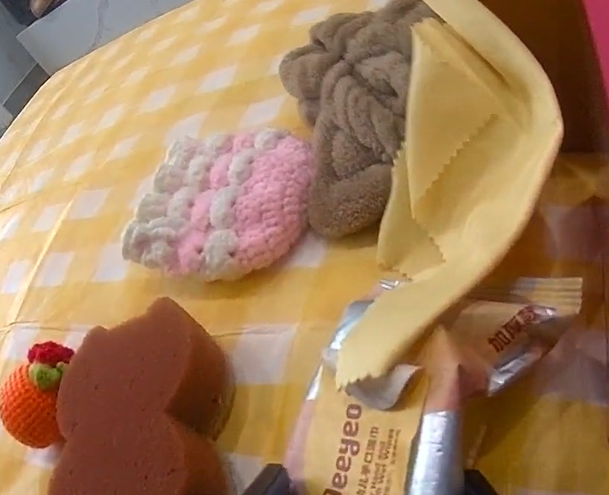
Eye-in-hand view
Q: Is the surface at x=157, y=148 further away from the camera than the surface at x=406, y=289?
A: yes
Q: please estimate depth for the surface at x=394, y=322
No need to be exact. Spell it out.
A: one hundred thirty millimetres
Q: Checking: how far is the surface at x=460, y=69 from my camera right now? No need to be exact. Spell it out.
A: one hundred eighty-six millimetres
Q: Depth to the surface at x=250, y=269, please. No need to be exact. Spell it out.
A: two hundred forty-six millimetres
Q: Determine the distance from the surface at x=406, y=289 to the surface at x=157, y=148. No need to be exact. Spell it out.
A: two hundred eighty-nine millimetres
